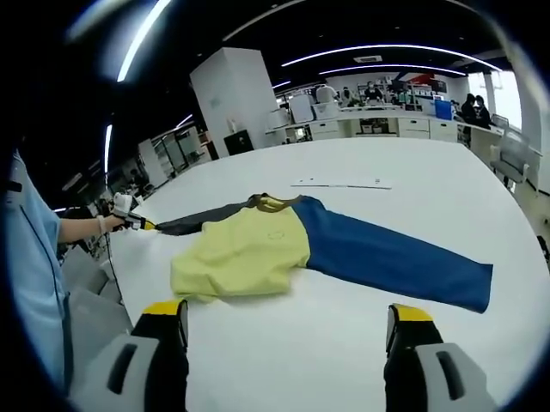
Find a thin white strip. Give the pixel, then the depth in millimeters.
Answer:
(342,183), 480 millimeters

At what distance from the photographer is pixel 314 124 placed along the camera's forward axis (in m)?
2.09

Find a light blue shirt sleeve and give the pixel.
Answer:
(34, 283)

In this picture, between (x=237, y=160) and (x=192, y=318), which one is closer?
(x=192, y=318)

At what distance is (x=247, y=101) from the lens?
239.8cm

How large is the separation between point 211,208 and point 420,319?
2.066 ft

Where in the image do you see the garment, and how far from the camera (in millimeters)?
(284, 249), 316 millimeters

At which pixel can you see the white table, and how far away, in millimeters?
(412, 180), 394 millimeters

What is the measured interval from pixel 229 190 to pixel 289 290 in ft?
1.79

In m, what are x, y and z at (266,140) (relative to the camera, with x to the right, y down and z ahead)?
(-0.299, -1.331, 2.804)

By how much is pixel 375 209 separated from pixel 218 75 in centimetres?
323.8

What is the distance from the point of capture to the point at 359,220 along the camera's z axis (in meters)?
0.33

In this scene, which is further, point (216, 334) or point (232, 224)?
point (232, 224)

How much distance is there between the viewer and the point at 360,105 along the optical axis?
13.745 feet

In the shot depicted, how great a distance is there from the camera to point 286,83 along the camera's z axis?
5138 millimetres

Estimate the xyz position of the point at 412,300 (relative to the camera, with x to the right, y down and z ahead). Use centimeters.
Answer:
(16.3, 10.4, 17.4)

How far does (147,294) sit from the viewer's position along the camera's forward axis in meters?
0.31

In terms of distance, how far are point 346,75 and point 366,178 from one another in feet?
22.26

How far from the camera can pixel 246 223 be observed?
0.43 m

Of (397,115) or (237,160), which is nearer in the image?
(237,160)

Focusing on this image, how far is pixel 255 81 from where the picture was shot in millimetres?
2448
